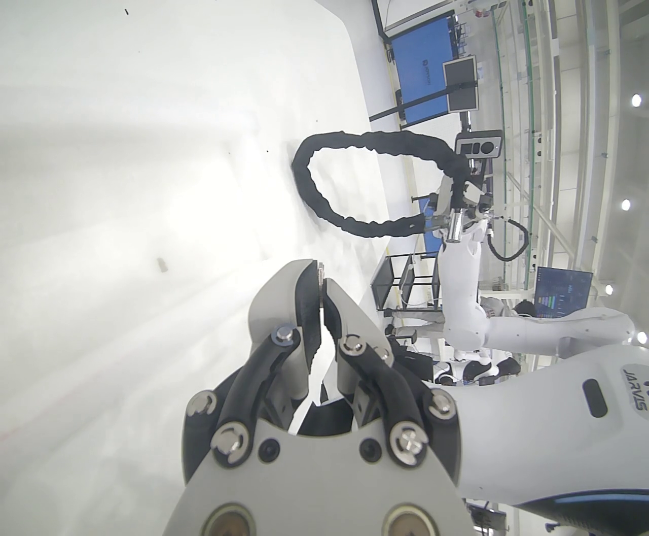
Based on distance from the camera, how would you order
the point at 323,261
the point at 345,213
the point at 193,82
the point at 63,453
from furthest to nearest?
the point at 345,213
the point at 323,261
the point at 193,82
the point at 63,453

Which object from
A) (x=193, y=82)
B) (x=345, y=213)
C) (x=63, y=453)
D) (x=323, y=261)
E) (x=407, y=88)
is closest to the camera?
(x=63, y=453)

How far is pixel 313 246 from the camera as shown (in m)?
0.41

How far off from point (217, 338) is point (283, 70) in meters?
0.40

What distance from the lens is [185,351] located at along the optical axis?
0.692 ft

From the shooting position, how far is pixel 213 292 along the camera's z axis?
23.6cm

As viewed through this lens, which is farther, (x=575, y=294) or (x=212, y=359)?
(x=575, y=294)

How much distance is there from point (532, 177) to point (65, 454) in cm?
644.2

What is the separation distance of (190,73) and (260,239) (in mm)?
179

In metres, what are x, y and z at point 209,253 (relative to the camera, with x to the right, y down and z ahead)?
(-0.102, -0.021, 0.228)

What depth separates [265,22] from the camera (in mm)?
324

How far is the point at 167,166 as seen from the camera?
0.20 meters

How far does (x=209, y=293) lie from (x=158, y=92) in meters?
0.18

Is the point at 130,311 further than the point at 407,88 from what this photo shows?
No

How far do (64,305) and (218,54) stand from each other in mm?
290

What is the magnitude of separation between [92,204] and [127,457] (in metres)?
0.18

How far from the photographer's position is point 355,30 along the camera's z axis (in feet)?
10.04

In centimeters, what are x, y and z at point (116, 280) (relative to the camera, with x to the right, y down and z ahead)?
(-14.2, 0.3, 16.6)

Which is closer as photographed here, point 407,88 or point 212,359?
point 212,359

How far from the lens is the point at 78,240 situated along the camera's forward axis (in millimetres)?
148

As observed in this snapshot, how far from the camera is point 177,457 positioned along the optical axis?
0.20 metres

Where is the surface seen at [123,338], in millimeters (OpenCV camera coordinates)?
(-140, 45, 169)

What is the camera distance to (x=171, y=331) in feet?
0.66
